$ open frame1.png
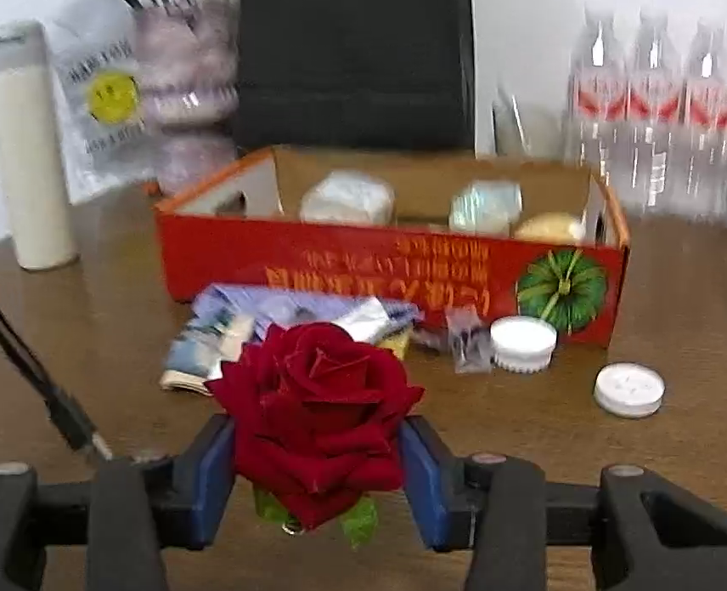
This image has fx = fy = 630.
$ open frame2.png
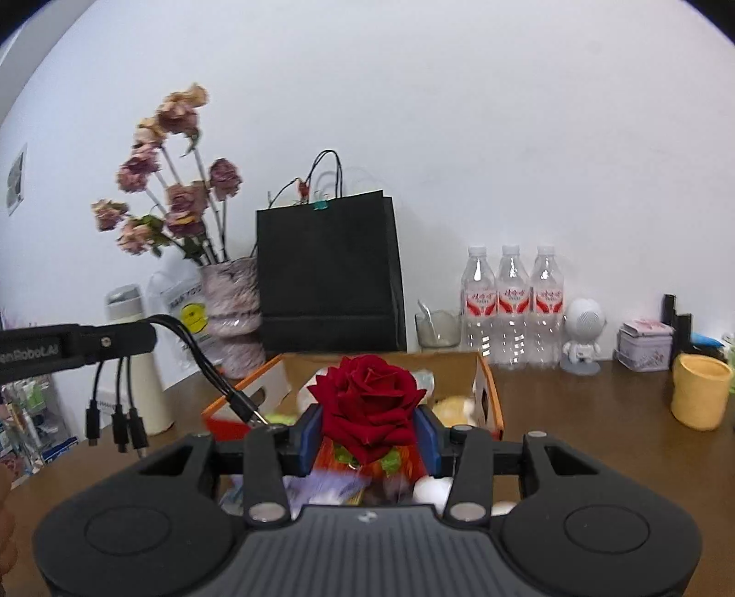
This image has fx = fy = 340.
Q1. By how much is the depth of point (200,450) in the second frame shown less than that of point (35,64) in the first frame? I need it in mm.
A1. 395

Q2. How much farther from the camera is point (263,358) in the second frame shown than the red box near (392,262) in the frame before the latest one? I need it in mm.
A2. 280

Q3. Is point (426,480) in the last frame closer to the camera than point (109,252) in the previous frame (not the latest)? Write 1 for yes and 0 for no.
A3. 1

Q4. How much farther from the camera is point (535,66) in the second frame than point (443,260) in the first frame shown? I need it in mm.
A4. 63

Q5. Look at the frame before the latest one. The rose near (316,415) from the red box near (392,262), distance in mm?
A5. 279

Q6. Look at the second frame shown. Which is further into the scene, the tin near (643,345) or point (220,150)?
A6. point (220,150)

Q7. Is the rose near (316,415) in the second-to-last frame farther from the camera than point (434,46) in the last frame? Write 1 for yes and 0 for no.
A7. 0

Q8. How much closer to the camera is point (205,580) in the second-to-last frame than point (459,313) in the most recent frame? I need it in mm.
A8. 399

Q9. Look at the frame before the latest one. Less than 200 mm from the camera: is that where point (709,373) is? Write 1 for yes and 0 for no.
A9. 0

